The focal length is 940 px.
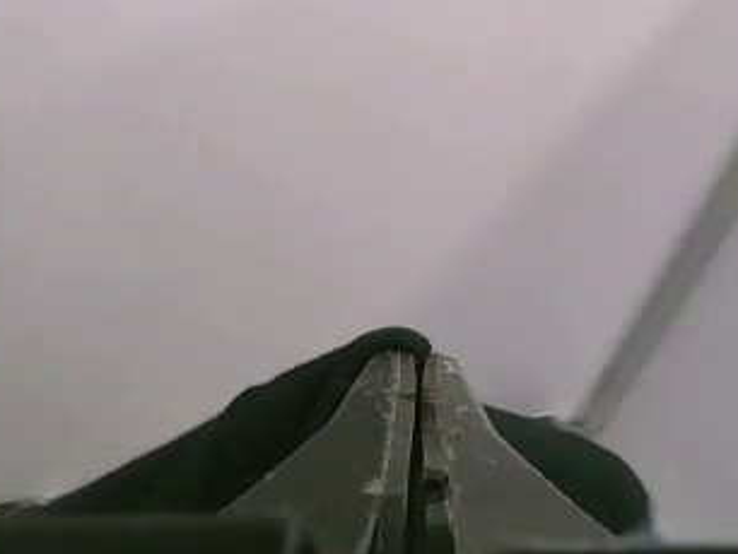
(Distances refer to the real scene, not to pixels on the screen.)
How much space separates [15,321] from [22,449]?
0.139 metres

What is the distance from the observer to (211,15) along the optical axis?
59.6 centimetres

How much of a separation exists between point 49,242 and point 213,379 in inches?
8.48

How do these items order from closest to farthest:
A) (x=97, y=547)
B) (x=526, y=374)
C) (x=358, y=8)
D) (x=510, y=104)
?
(x=97, y=547)
(x=358, y=8)
(x=510, y=104)
(x=526, y=374)

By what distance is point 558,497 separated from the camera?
3.45 inches

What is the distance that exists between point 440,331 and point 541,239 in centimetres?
13.3

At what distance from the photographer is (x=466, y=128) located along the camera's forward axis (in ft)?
2.492

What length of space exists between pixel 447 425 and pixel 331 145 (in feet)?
2.004

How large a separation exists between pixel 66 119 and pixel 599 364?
0.720 m

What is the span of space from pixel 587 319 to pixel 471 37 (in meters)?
0.435

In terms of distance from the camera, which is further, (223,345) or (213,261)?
(223,345)

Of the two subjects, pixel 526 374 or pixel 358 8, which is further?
pixel 526 374

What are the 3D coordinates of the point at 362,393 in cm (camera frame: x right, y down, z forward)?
(-0.1, 1.5, 12.3)

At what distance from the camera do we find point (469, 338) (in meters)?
0.949

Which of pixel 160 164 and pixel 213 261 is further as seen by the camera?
pixel 213 261

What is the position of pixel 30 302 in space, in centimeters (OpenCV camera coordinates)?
(-23.7, 1.7, 67.7)

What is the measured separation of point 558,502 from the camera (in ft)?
0.285

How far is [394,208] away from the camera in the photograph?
0.780 meters

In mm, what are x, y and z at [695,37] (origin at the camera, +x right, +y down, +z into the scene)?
(292, -214, 815)

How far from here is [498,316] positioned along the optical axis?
94.9 centimetres

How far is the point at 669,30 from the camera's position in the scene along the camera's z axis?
0.792 metres

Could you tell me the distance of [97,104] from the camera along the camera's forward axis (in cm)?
60.0

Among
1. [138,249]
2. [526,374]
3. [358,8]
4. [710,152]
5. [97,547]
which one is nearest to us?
[97,547]
